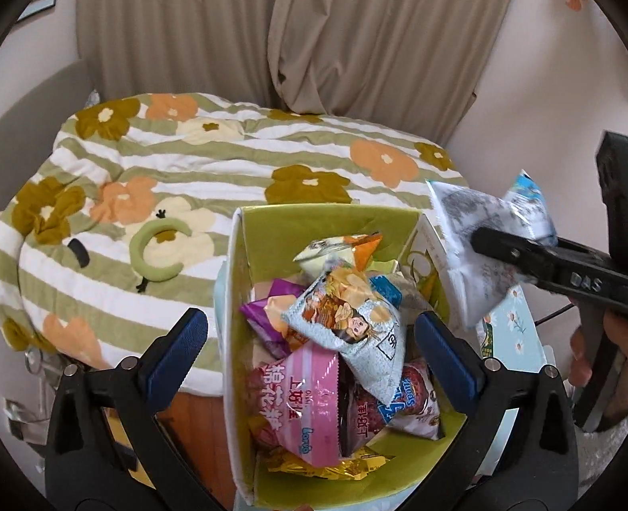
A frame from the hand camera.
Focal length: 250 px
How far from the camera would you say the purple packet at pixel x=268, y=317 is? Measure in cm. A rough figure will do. About 25 centimetres.
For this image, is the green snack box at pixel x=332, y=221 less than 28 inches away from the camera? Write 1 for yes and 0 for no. 1
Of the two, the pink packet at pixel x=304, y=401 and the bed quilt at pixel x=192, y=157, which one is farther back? The bed quilt.
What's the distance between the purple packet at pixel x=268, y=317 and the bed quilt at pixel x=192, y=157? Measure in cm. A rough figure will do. About 69 centimetres.
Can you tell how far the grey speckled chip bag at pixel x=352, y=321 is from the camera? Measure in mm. About 189 millimetres.
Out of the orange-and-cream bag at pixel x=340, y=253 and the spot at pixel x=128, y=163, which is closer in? The orange-and-cream bag at pixel x=340, y=253.
